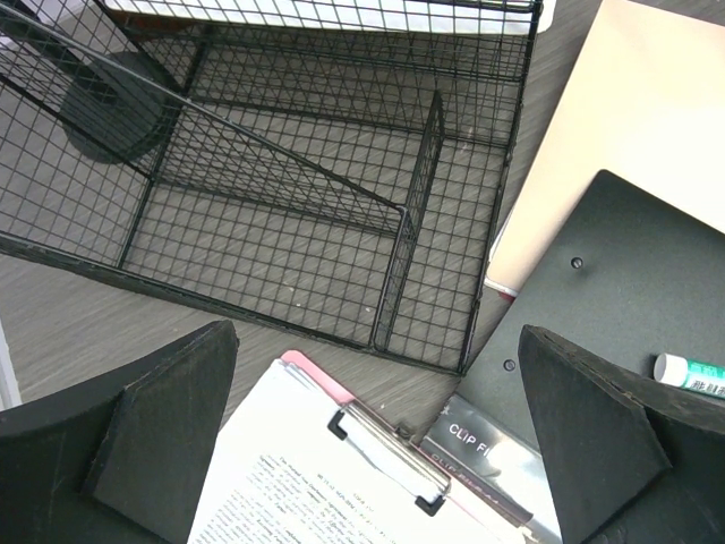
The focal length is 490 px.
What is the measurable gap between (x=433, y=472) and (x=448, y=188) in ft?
0.700

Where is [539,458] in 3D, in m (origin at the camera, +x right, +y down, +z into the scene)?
(0.118, 0.124, 0.320)

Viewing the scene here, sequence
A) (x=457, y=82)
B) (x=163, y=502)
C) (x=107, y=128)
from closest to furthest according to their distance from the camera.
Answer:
(x=163, y=502) < (x=457, y=82) < (x=107, y=128)

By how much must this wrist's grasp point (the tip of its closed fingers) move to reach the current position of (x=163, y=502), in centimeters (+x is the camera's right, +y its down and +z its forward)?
(-4.5, 3.0, -4.6)

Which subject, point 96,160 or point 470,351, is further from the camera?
point 96,160

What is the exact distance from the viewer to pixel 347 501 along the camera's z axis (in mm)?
343

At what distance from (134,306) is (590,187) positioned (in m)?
0.377

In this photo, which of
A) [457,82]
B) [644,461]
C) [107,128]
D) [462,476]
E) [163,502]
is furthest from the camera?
[107,128]

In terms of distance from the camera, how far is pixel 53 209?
45.5 cm

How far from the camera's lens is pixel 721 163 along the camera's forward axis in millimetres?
338

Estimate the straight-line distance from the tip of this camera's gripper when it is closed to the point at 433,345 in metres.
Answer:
0.223

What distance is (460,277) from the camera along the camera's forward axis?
0.372m

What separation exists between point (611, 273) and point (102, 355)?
1.326 ft

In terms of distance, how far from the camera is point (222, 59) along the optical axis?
46.0cm

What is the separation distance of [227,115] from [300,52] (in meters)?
0.087

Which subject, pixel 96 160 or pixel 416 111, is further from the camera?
pixel 96 160

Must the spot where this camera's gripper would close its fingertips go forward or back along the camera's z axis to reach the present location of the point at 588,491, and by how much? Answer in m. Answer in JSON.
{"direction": "back", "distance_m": 0.052}

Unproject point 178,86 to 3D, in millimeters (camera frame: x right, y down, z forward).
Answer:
(-168, -169, 453)

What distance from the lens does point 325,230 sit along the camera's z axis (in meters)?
0.402

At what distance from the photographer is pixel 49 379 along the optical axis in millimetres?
417

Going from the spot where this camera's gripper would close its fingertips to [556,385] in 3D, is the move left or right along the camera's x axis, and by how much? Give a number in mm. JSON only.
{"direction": "right", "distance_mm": 43}

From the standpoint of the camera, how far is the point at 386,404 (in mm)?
361

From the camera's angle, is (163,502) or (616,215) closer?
(163,502)

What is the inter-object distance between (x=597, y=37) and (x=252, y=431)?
398 mm

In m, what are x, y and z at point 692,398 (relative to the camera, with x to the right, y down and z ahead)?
(0.061, 0.023, 0.086)

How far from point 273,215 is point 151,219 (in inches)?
4.43

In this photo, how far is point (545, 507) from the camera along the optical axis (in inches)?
12.42
